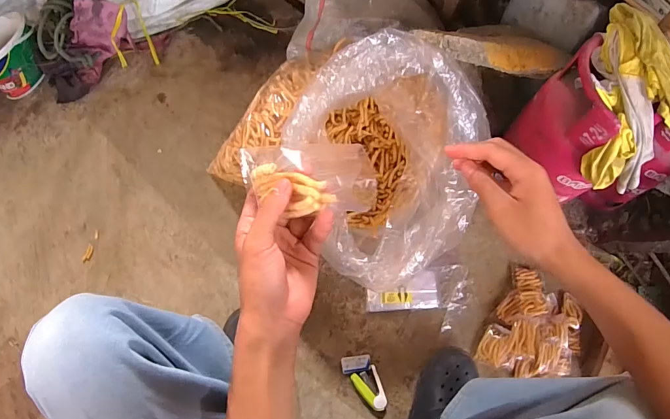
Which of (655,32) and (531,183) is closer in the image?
(531,183)

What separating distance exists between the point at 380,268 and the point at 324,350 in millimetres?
207

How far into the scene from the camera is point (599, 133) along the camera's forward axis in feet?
1.728

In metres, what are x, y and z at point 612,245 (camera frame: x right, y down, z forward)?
(0.702, 0.087, 0.837)

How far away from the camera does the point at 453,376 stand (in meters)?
0.663

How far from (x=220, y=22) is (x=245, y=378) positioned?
93.4 cm

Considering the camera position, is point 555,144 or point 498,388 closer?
point 498,388

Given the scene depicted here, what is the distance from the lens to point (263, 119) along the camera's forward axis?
0.687 metres

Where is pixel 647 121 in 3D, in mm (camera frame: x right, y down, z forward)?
(527, -153, 514)

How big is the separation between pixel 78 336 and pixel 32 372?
2.37 inches

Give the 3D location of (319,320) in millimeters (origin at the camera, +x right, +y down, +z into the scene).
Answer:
(-29, 208, 734)

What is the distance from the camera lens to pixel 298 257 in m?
0.363

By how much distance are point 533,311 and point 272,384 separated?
0.627 metres

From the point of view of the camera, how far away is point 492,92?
83.6cm

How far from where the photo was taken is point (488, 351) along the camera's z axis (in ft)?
2.403

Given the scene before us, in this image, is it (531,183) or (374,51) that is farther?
(374,51)

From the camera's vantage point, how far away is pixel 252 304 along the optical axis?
32.0cm

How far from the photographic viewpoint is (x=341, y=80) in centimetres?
55.8

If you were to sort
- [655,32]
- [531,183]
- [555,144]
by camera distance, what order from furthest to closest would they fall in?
[555,144]
[655,32]
[531,183]

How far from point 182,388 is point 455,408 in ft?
1.531

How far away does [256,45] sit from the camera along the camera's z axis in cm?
95.1

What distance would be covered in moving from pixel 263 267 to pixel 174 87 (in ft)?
2.442

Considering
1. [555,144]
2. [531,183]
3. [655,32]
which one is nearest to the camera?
[531,183]
